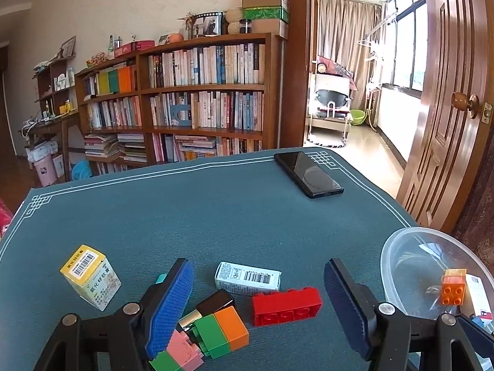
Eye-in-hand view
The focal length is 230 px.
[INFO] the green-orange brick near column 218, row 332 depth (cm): 17
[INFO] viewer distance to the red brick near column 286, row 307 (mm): 193
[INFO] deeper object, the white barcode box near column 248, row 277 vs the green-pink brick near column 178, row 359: white barcode box
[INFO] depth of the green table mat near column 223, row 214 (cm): 34
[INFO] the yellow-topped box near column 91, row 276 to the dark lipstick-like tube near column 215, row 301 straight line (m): 0.13
